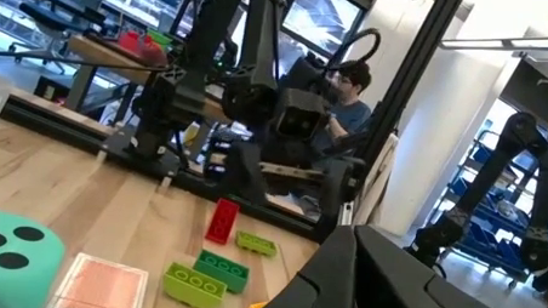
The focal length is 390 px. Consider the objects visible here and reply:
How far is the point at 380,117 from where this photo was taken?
718 millimetres

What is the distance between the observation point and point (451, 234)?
2.528 ft

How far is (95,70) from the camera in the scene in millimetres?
1918

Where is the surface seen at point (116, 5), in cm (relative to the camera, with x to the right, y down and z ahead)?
(-144.9, -138.2, 392.7)

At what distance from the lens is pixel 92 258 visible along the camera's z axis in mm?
384

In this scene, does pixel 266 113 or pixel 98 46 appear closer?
pixel 266 113

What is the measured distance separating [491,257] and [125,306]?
16.239 feet

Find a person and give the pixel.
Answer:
(348, 86)

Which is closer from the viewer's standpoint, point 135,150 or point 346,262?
point 346,262

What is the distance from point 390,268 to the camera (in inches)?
2.92

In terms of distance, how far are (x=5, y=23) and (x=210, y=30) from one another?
401.4cm

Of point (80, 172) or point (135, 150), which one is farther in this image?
point (135, 150)

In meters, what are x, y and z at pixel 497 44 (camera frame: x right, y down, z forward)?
(1.977, -0.976, 3.300)

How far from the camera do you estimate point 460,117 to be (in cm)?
408.9

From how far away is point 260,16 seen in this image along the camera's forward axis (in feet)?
1.901

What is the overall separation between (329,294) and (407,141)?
4437 mm

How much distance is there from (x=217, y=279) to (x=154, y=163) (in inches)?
11.87

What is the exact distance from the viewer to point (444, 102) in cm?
410.4
